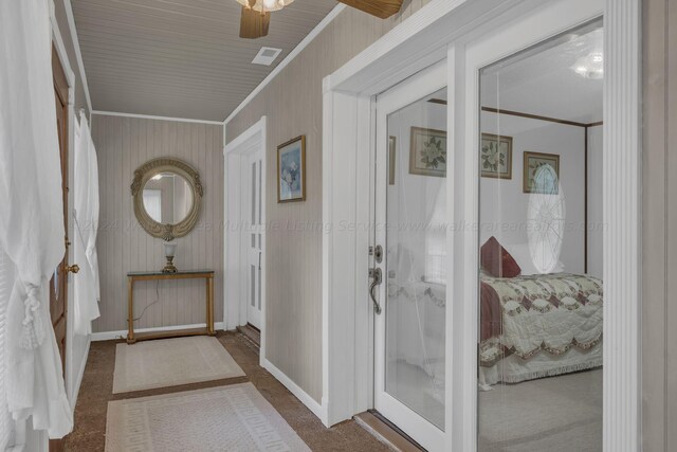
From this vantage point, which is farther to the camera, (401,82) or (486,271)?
(401,82)

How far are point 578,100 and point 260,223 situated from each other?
156 inches

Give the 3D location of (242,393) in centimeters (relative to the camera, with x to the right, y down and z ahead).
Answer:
(-70, 123, 342)

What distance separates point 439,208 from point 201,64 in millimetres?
2339

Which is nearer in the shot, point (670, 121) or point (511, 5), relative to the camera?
point (670, 121)

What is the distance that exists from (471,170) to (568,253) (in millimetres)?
584

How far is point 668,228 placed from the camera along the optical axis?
117 centimetres

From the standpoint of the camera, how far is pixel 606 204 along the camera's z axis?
129 centimetres

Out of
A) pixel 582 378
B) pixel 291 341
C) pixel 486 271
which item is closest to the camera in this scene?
pixel 582 378

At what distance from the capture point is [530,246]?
1810mm

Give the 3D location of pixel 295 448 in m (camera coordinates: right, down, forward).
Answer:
(-0.24, 1.22, 2.56)

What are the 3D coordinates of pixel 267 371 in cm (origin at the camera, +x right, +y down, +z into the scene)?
(-61, 123, 397)

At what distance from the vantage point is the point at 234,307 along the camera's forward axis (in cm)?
560

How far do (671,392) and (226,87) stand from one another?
13.0 feet

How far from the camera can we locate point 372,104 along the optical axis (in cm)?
293

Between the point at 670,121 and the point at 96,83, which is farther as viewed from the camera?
the point at 96,83

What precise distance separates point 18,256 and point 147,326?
173 inches

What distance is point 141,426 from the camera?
2.85 metres

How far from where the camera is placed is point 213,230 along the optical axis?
5.66 meters

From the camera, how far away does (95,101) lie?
15.5 ft

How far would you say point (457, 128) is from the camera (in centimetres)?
207

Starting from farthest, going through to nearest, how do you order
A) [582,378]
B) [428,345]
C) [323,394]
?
[323,394], [428,345], [582,378]

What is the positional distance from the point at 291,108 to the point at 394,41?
4.77 ft
